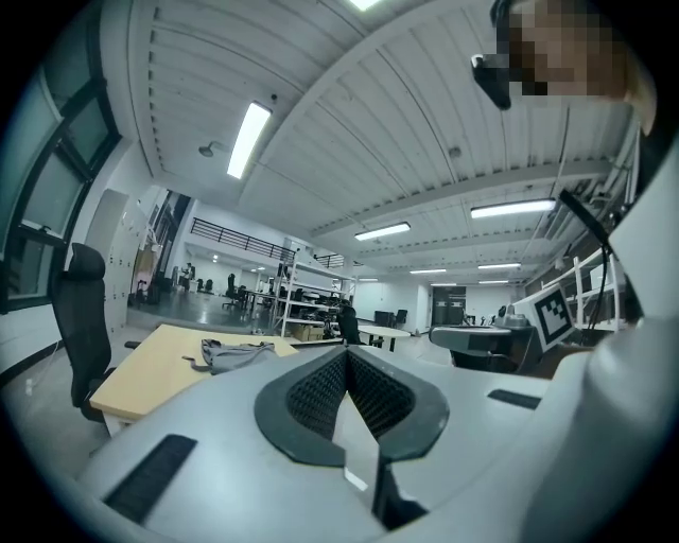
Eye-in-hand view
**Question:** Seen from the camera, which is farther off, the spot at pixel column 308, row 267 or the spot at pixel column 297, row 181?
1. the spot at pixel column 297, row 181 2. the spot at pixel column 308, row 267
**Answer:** 2

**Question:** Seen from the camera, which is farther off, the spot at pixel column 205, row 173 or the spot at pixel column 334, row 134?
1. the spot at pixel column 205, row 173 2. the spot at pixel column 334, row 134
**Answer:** 1

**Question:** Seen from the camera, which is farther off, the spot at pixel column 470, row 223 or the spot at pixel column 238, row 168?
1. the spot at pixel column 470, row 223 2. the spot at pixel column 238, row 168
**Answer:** 1

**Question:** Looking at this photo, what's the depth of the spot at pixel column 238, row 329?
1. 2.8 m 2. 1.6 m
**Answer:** 1

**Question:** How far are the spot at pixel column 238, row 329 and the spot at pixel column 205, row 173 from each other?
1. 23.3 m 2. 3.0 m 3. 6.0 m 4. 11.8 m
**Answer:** 2

